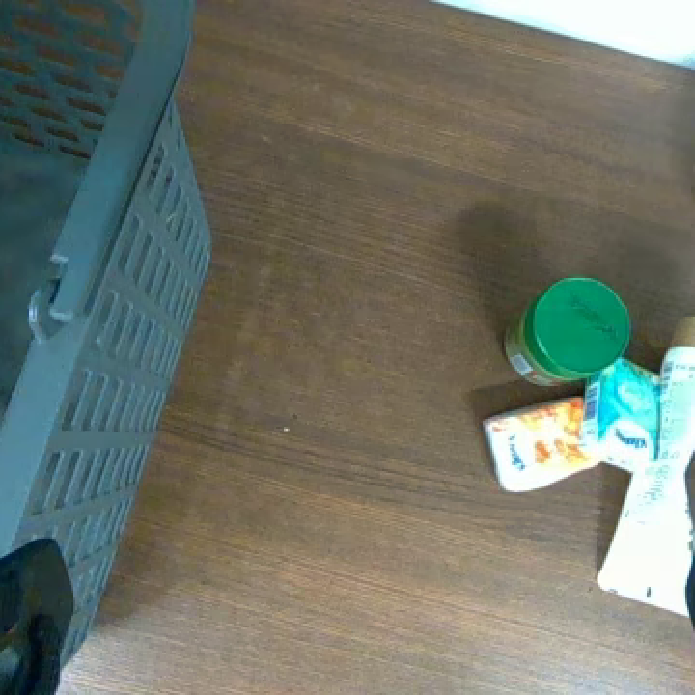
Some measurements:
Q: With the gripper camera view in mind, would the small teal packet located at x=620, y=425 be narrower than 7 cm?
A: yes
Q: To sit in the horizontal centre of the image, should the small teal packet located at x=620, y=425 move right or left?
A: left
